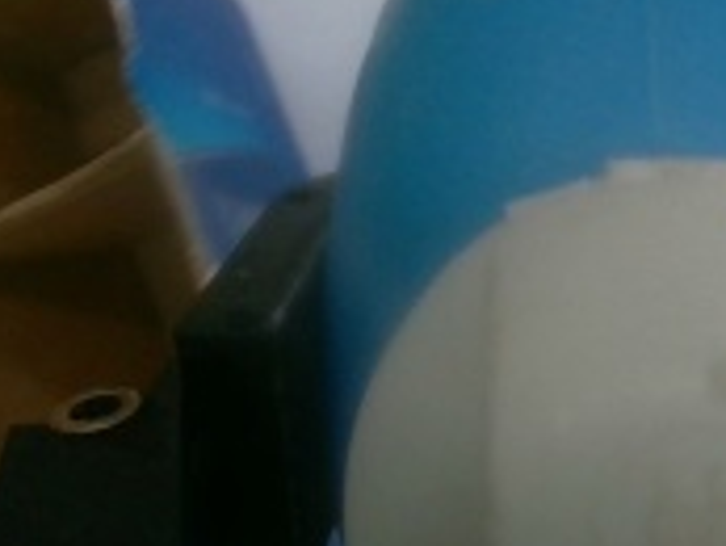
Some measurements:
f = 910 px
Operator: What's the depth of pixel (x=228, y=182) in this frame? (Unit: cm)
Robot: 32.1 cm
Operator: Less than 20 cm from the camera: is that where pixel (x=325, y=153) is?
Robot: no
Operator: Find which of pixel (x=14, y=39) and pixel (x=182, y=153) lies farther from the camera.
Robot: pixel (x=14, y=39)
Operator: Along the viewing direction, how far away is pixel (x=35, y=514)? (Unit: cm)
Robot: 6.7 cm
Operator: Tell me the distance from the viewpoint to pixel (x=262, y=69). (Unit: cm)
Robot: 44.2 cm
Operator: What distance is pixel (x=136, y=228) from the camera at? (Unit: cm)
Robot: 39.2 cm
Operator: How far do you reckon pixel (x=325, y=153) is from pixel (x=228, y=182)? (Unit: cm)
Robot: 12.8 cm
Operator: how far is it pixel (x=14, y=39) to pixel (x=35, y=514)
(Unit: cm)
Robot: 38.7 cm
